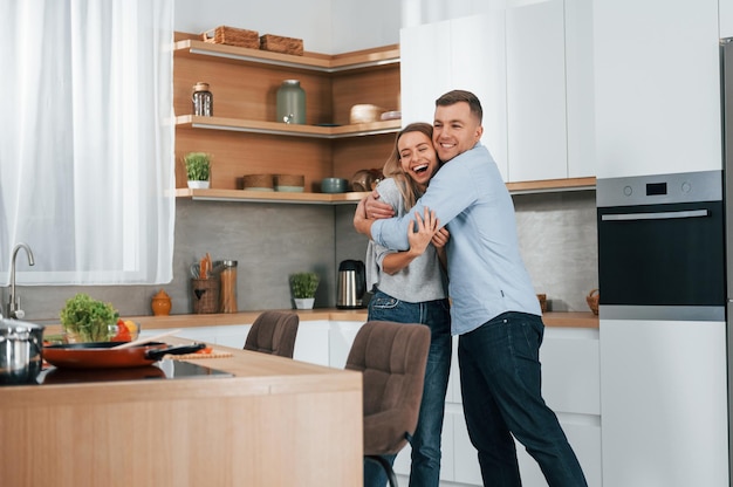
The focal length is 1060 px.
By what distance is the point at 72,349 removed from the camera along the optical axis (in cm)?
250

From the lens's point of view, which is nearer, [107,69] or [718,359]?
[718,359]

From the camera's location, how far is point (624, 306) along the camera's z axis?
165 inches

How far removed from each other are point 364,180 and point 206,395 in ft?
11.5

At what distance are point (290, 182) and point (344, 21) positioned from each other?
1054 mm

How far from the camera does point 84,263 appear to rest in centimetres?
489

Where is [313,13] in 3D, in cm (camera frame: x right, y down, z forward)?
(-30, -131, 602)

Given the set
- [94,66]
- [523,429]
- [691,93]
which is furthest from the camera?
[94,66]

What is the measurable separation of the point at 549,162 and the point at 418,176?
133 cm

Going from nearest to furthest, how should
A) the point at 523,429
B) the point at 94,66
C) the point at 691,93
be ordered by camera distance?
the point at 523,429 → the point at 691,93 → the point at 94,66

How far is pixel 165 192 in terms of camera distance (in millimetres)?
5121

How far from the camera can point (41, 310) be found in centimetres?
489

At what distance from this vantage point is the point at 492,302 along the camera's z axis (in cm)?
337

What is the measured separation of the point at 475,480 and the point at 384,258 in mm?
1640

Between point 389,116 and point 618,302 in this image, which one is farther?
point 389,116

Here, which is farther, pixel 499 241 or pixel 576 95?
pixel 576 95

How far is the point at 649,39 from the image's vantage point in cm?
414

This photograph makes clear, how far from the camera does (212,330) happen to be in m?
4.91

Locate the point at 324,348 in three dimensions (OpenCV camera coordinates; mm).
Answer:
(-209, 527, 5332)

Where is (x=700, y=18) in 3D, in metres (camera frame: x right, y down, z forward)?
(1.26, -0.85, 4.01)

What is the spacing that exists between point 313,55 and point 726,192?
2.76 meters

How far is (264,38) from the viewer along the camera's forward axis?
5562mm

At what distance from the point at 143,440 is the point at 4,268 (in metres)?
2.70
